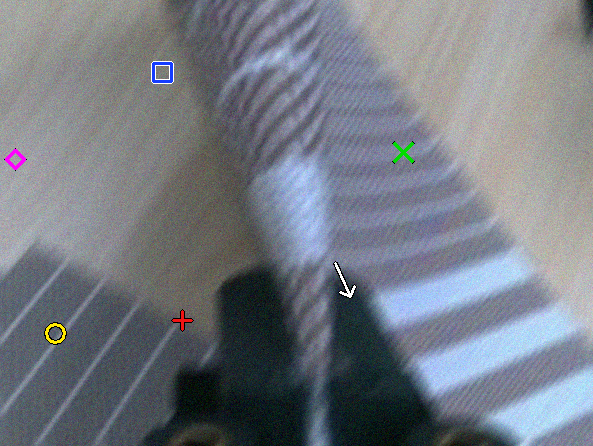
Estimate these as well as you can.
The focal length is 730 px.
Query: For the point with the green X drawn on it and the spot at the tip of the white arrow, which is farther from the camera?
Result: the point with the green X drawn on it
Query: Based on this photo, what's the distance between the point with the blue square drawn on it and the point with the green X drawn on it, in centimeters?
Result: 9.5 centimetres
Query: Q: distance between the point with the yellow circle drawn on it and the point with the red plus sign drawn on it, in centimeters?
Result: 3.7 centimetres
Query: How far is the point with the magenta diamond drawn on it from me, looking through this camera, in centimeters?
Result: 23.6 centimetres
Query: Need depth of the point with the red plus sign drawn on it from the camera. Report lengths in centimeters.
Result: 21.2 centimetres
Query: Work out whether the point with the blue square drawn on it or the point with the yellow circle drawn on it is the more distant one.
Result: the point with the blue square drawn on it
